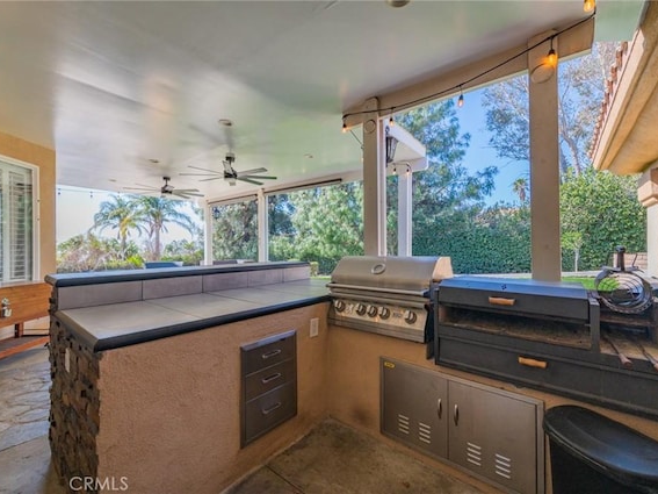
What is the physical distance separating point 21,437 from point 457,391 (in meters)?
2.90

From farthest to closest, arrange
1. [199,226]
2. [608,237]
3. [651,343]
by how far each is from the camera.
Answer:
[199,226], [608,237], [651,343]

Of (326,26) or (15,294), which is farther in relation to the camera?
(15,294)

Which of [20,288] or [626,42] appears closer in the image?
[626,42]

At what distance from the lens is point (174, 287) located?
7.24 ft

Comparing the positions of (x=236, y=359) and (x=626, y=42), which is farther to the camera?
(x=626, y=42)

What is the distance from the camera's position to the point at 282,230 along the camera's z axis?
10.1m

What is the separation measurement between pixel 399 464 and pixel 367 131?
117 inches

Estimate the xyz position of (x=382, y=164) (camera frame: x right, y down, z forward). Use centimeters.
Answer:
(58, -90, 336)

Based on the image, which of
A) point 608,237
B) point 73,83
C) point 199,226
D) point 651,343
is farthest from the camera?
point 199,226

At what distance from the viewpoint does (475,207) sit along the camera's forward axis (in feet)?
20.3

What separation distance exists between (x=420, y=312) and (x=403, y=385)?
51cm

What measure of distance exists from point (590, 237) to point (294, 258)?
718 cm

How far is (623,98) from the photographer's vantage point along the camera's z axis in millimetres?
2411

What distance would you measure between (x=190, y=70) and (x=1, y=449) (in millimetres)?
3091

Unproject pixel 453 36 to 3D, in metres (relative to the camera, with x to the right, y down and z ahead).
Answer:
(0.92, -1.56, 2.30)

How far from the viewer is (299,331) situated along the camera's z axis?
209cm

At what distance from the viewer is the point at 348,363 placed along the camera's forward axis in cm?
227

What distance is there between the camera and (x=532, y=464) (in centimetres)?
156

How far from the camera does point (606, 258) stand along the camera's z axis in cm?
385

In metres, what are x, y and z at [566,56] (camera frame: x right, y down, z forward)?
(1.69, -1.36, 2.23)

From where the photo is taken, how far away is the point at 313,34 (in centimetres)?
227

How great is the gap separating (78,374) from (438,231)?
6.41 meters
